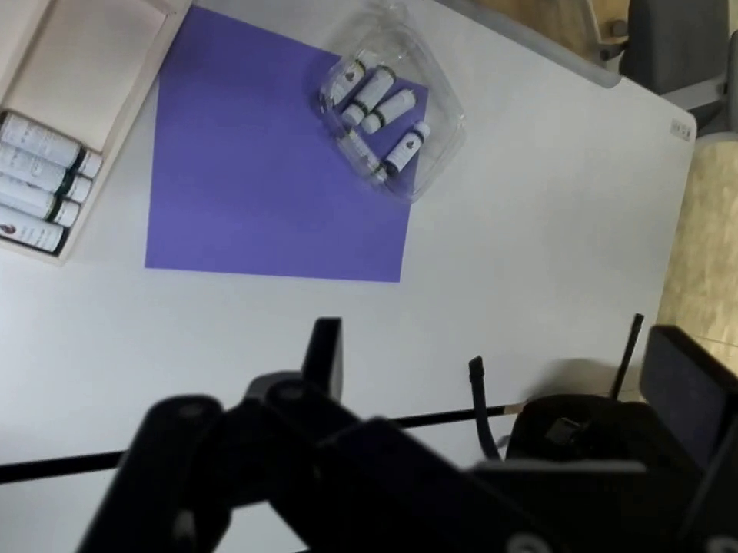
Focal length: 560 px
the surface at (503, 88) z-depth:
0.81 m
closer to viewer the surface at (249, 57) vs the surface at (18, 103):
The surface at (18, 103)
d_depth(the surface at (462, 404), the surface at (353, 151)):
0.22 m
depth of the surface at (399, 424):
0.80 m
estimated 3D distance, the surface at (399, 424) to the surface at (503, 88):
0.51 m
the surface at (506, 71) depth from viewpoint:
0.81 m
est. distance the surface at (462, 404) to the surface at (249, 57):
0.58 m
